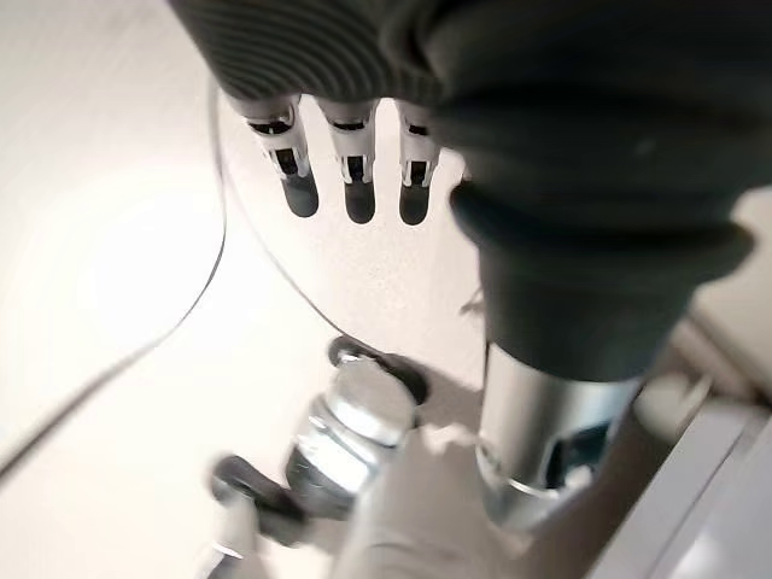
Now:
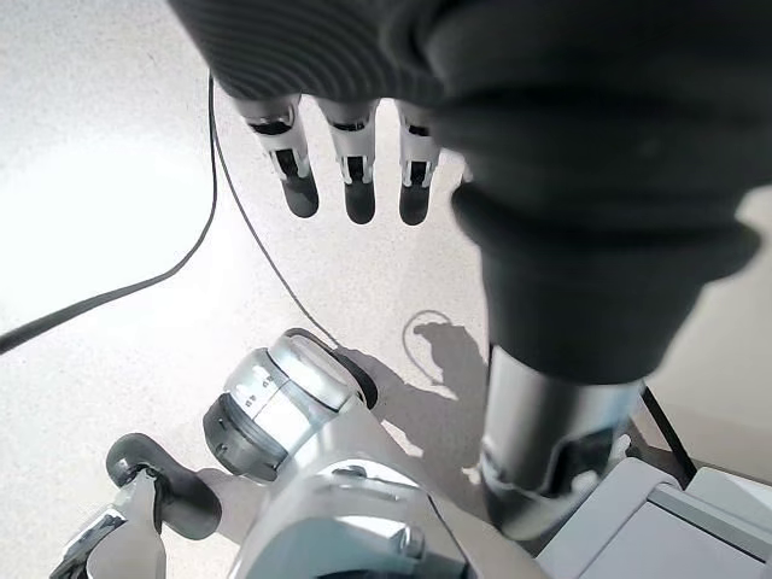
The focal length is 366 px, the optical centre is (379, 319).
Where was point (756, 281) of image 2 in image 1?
out of view
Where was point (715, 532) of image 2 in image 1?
out of view
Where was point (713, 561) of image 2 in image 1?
out of view
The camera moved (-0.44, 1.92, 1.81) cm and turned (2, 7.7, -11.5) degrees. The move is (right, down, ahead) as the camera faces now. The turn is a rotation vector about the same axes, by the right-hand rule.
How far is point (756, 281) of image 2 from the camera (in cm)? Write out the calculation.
Same point in image 1: out of view, so can't triangulate
Depth by eye ≈ 51.5 cm
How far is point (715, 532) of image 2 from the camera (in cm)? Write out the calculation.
Same point in image 1: out of view, so can't triangulate
Depth by eye ≈ 46.8 cm
